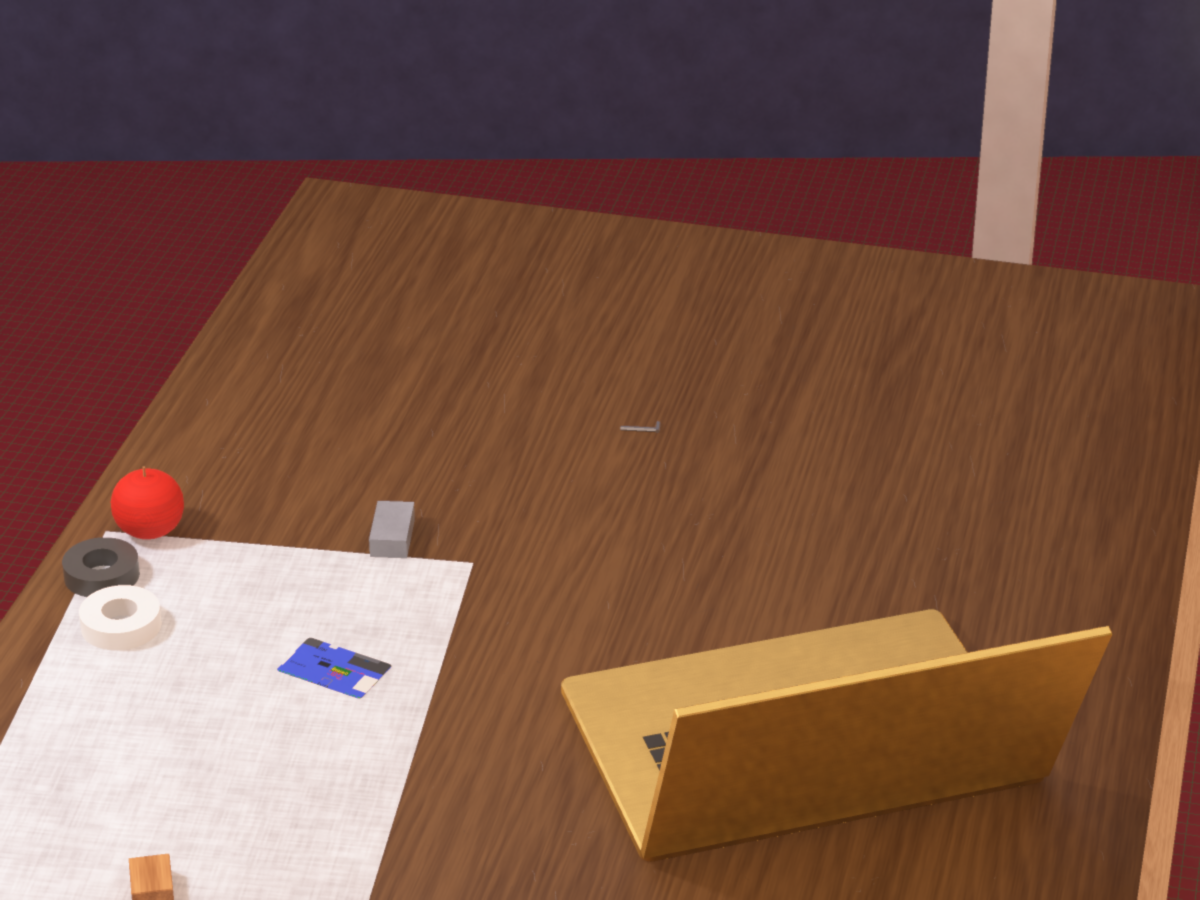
Would a 0.04 m slot accommodate the roll of tape at (121, 629) widthwise? (Y/N)
N

Please tell me the depth of the card at (334, 668) as seen from the camera. Round it.
2.6 m

Find the depth of the block at (151, 877). Round it.
2.4 m

What's the depth to the roll of tape at (121, 629)? Round it.
2.6 m

